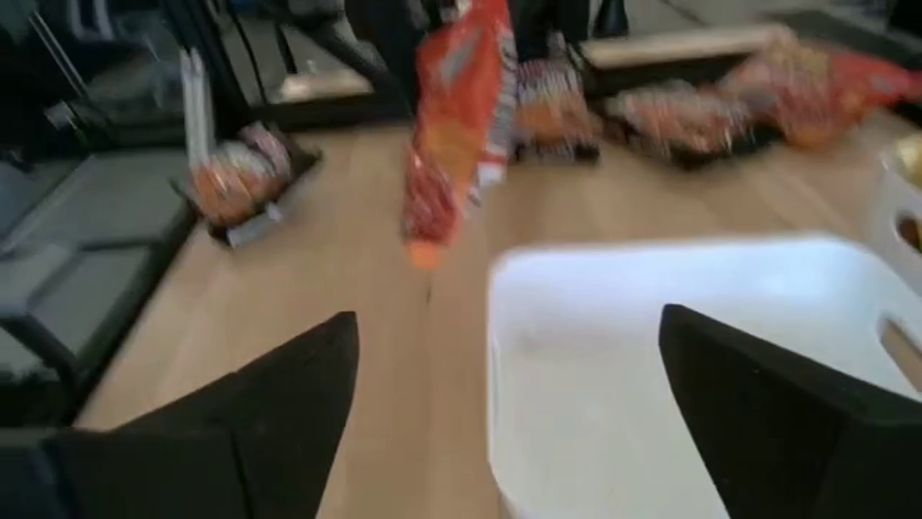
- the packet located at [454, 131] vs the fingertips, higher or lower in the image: higher
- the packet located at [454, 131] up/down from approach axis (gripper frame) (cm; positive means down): -3.3
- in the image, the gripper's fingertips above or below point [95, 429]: above
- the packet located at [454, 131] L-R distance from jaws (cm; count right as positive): -1.2
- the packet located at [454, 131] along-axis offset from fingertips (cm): 12.7
